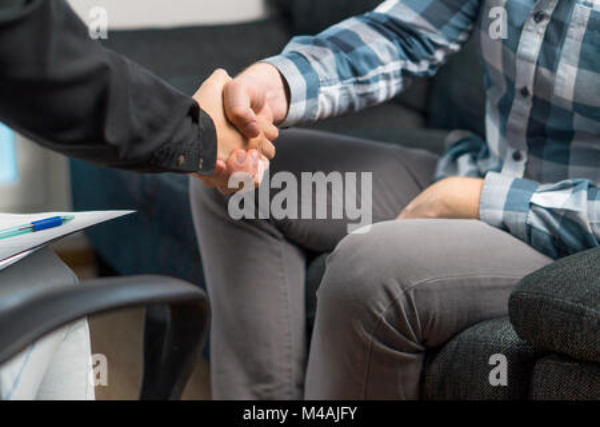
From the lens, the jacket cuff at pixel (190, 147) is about 6.0 feet away.
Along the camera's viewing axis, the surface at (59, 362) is 4.9 feet out.
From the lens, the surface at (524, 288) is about 6.0 feet away.
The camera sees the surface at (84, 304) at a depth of 4.3 feet.
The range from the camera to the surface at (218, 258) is 7.6 feet.
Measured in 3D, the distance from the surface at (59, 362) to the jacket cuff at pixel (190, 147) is 1.4 feet.
